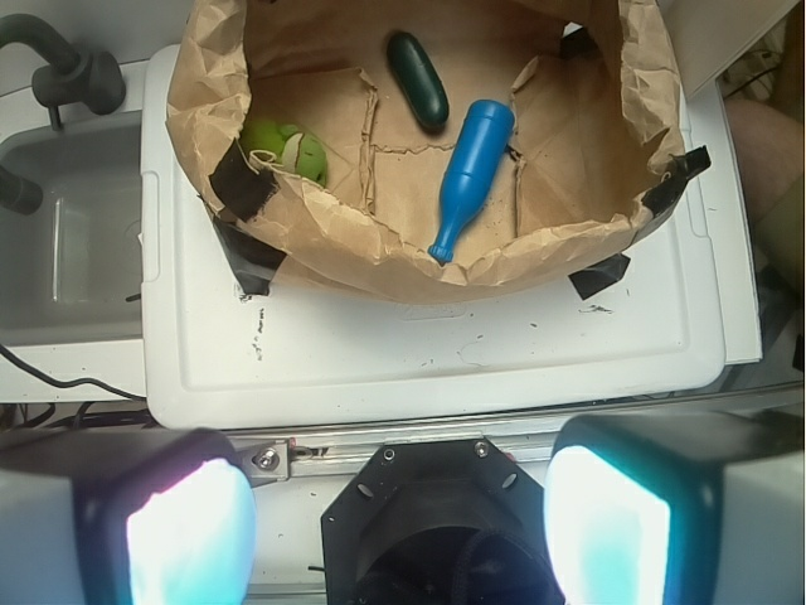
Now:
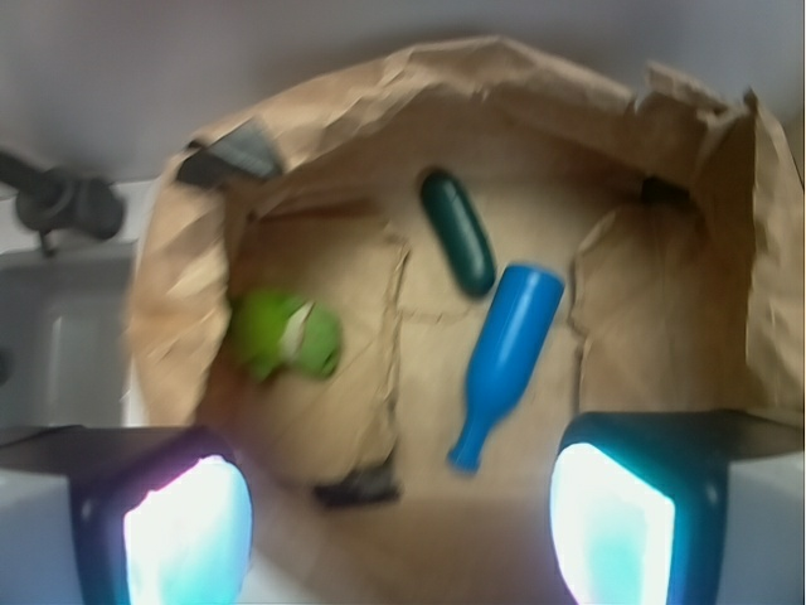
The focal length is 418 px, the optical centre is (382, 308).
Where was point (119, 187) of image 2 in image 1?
[121, 67]
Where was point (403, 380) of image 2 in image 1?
[379, 197]
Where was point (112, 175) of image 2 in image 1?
[116, 56]
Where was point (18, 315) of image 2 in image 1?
[22, 196]
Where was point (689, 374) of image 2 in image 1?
[600, 185]
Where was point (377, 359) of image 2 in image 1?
[356, 184]
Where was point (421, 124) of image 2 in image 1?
out of view
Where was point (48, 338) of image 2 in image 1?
[49, 220]
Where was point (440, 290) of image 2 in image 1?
[405, 129]
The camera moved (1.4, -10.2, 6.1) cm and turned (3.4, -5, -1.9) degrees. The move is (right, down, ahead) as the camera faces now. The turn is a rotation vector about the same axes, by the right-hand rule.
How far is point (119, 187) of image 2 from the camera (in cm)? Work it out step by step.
Same point in image 1: (121, 67)
Lens distortion: too large to triangulate
Depth ≈ 30.4 cm
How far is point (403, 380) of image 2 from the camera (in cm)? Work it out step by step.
Same point in image 1: (379, 197)
Lens distortion: small
Corrected for the turn = (379, 197) rotated by (-3.4, 5, 1.9) degrees = (419, 223)
Parallax in y = 223 − 380 = -157 px
Pixels from centre = 223 − 308 = -85 px
Depth = (focal length × move down − pixels from centre × move ahead) / parallax = (418 × (-10.2) − (-85) × 6.1) / (-157) = (-4263.6 − (-518.5)) / (-157) = -3745.1 / (-157) = 23.9 cm
